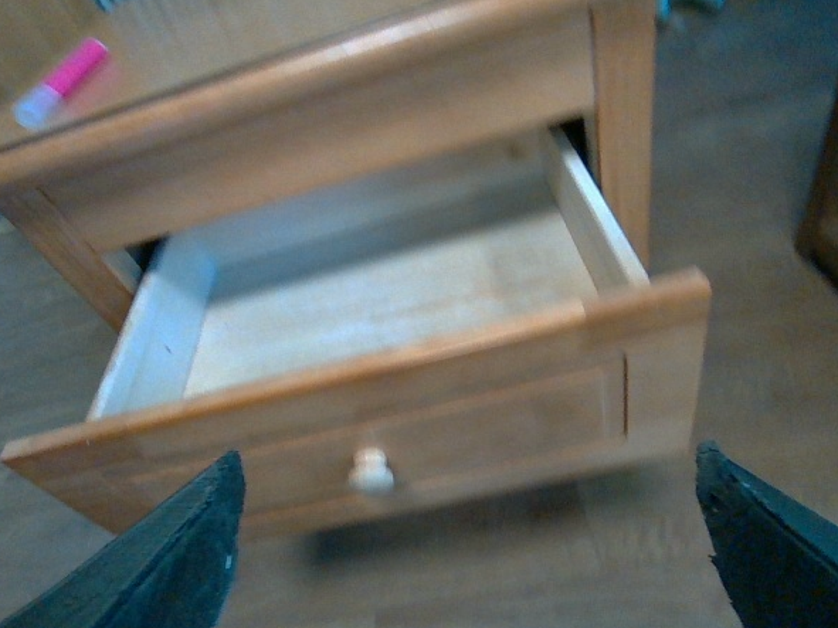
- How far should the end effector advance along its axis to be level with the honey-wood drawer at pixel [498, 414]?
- Roughly 16.6 cm
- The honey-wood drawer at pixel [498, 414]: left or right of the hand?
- Right
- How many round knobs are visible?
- There is one round knob visible.
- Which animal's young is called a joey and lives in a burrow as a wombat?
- A baby wombat is called a joey, and wombats are marsupials that dig burrows.
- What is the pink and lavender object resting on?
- It is resting on the wooden tabletop.
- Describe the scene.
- A wooden table with an open, empty drawer stands over a wood-look floor. A pink and lavender cylindrical object lies on the tabletop at the upper left. Two dark gripper fingers show at the bottom corners.
